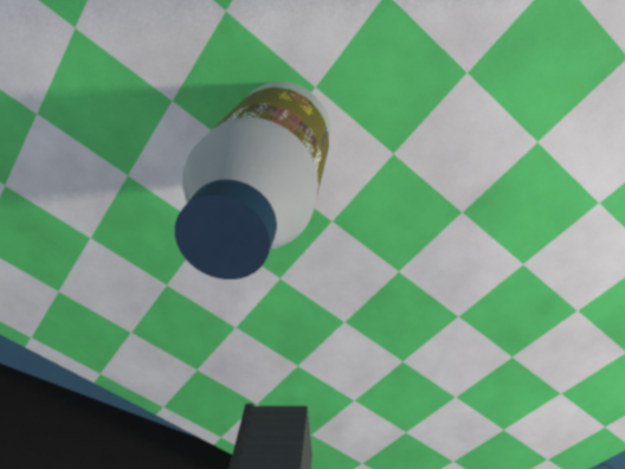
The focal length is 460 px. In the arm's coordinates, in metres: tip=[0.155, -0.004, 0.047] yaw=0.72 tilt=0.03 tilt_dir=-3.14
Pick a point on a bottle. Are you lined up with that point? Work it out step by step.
Bottle: at (253, 180)
Spot straight below the gripper: (204, 262)
Error right in the picture ~ 0.016 m
Error up in the picture ~ 0.021 m
Picture right, in the arm's axes = (cos(yaw), sin(yaw)) = (cos(0.72), sin(0.72)) = (0.752, 0.659)
Picture up, in the arm's axes = (-sin(yaw), cos(yaw)) = (-0.659, 0.752)
Move = error right * picture right + error up * picture up = 0.016 * (0.752, 0.659) + 0.021 * (-0.659, 0.752) = (-0.002, 0.026) m
Goal = tip + move = (0.155, -0.004) + (-0.002, 0.026) = (0.153, 0.022) m
Length of the move = sqrt((-0.002)**2 + 0.026**2) = 0.026 m
Lined up (within 0.02 m)? 0.026 >= 0.02, so no
